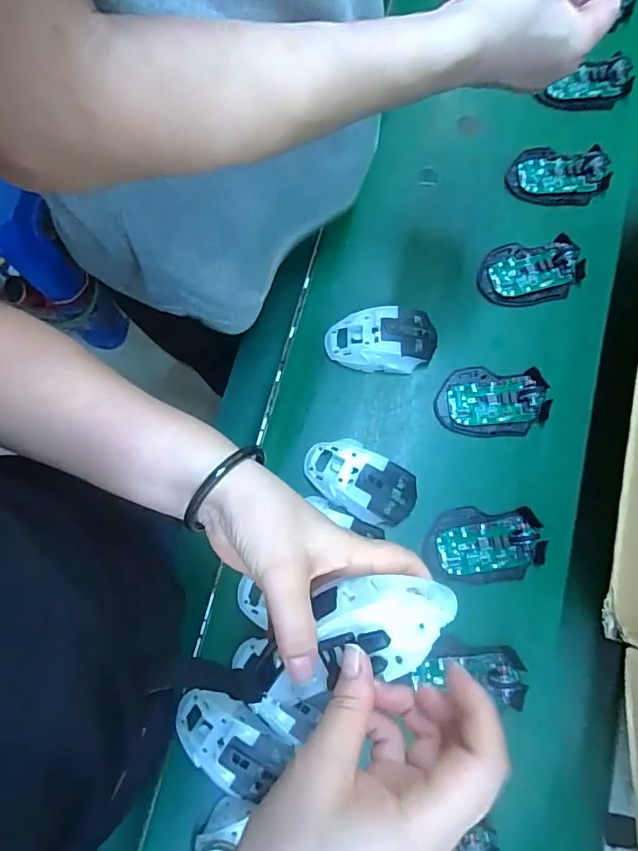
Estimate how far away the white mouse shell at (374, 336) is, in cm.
54.0
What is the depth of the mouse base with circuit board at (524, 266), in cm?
56.4
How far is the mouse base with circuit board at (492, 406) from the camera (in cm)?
53.4
